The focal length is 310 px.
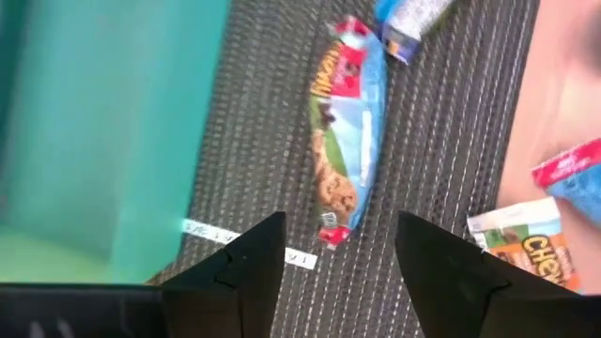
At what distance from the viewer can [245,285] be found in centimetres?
6.3

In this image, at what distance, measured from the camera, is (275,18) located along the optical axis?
0.20 m

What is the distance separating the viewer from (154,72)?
0.713 feet

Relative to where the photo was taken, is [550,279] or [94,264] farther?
[94,264]

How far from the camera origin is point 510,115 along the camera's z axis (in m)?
0.17

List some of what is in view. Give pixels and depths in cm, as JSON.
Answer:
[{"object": "red-and-blue bar", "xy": [343, 132], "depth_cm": 17.0}, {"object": "white strip", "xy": [216, 233], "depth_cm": 20.7}]

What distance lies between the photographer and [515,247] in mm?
158

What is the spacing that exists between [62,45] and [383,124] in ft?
0.82

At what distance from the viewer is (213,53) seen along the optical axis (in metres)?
0.21

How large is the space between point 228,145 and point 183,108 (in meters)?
0.04

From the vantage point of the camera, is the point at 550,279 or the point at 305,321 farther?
the point at 305,321

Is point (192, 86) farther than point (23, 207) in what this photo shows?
No

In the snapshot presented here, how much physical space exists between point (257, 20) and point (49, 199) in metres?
0.21

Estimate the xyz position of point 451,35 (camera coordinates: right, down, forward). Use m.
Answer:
(0.089, -0.082, 0.181)

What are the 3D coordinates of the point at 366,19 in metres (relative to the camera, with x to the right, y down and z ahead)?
(0.040, -0.097, 0.191)

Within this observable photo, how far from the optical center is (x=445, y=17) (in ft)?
0.59

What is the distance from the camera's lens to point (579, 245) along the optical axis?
0.17 metres

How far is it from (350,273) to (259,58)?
0.499 ft
